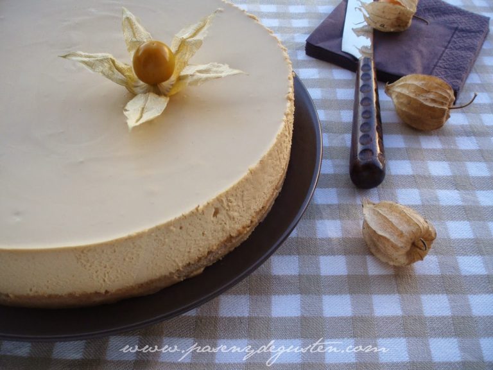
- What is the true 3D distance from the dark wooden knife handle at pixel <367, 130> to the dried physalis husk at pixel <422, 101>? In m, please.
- 0.045 m
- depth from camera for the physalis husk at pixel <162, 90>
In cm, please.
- 33.7 cm
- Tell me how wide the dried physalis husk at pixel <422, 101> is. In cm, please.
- 3.0 cm
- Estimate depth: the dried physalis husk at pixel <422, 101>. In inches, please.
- 16.1 in
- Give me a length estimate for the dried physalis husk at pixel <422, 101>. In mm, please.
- 46 mm
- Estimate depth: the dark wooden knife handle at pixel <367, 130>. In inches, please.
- 15.2 in
